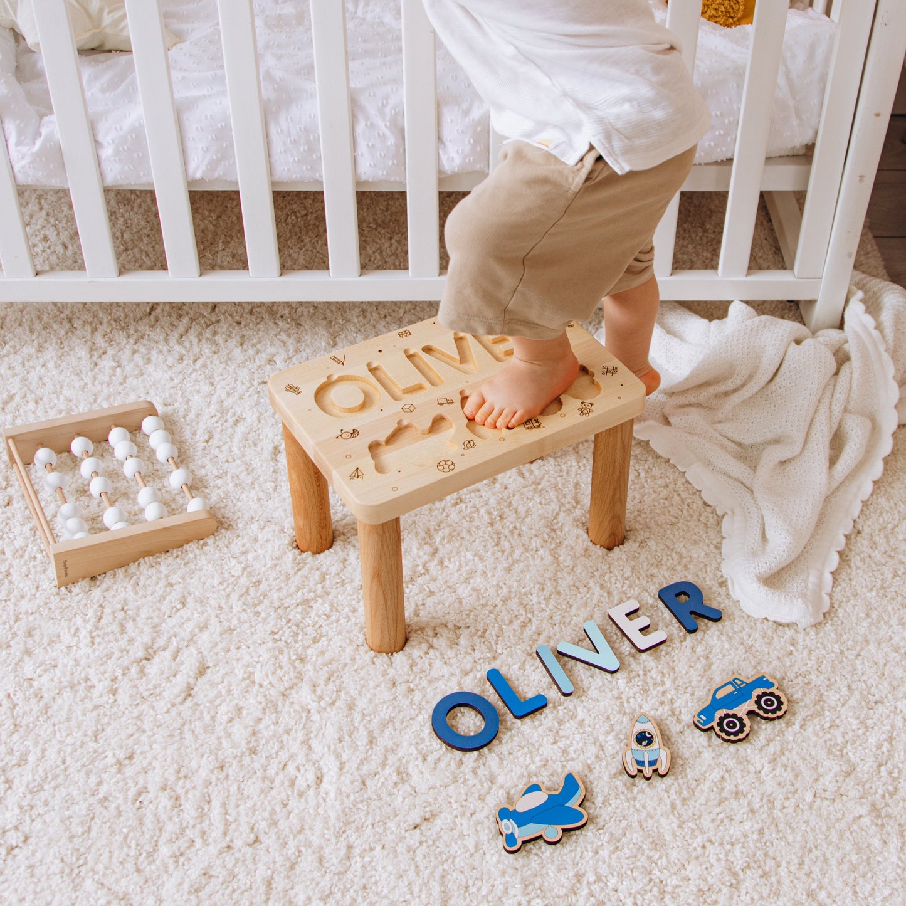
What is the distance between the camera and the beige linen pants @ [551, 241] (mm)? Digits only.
1268

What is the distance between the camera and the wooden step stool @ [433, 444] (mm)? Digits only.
1315

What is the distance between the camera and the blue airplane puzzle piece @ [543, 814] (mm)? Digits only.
1229

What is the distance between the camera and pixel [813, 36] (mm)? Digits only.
1570

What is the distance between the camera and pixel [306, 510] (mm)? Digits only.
1433

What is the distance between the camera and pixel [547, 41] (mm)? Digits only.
1227

